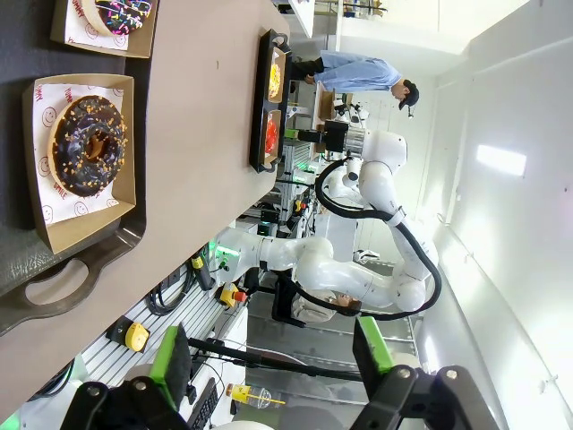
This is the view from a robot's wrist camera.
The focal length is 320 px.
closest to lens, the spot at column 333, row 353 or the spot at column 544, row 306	The spot at column 544, row 306.
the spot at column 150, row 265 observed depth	0.46m.
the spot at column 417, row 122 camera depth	4.50m.
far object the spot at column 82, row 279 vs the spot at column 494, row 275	The spot at column 494, row 275.
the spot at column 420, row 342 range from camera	3.94m.
